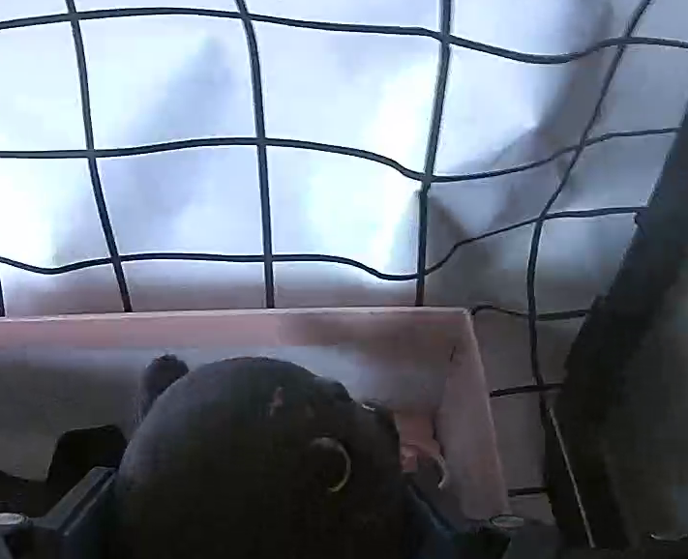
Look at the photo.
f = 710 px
**Question:** From where this photo was taken, how far away is the spot at pixel 259,534? I need it in cm. Answer in JSON.
**Answer:** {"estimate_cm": 10.5}

**Question:** Tell me the distance from the viewpoint to the spot at pixel 151,149. I need it in cm. Answer in JSON.
**Answer:** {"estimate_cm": 18.8}

**Question:** Compute the depth of the spot at pixel 305,461 in camera coordinates. I need it in cm. Answer in JSON.
**Answer:** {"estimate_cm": 11.0}

**Question:** Distance of the spot at pixel 368,268 from the lens? I need it in cm. Answer in JSON.
**Answer:** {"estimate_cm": 20.4}

**Question:** closer to camera: the spot at pixel 543,171 or the spot at pixel 676,37? Answer in JSON.
**Answer:** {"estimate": "spot at pixel 676,37"}

